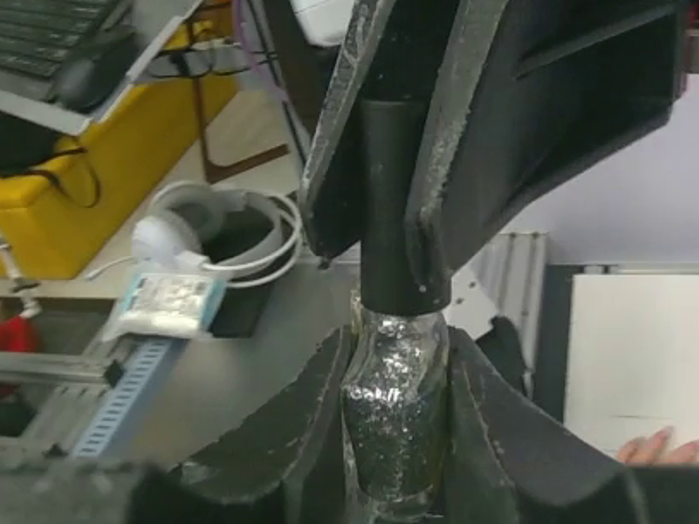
Depth estimate for pixel (131, 110), please. 105.9 in
What's the depth of pixel (26, 332) in this frame? 88.7 in
distance from camera to pixel (560, 229)? 33.8 in
Depth of pixel (181, 115) from the viewer? 115.2 in
i need the depth for pixel (36, 18) 30.3 in
